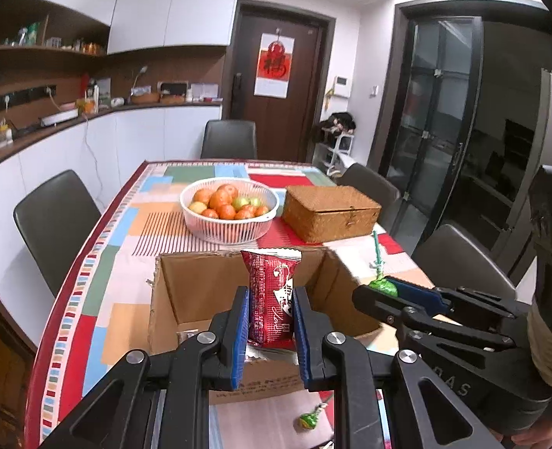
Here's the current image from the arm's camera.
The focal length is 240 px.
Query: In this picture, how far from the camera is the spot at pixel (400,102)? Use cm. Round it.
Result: 155 centimetres
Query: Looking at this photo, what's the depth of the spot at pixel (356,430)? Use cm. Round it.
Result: 4 centimetres
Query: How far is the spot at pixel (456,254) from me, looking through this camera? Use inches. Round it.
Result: 22 inches
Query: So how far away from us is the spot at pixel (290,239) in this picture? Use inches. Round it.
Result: 24 inches
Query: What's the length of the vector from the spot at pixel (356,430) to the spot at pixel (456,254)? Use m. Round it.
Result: 0.74 metres
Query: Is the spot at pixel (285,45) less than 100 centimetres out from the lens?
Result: nope
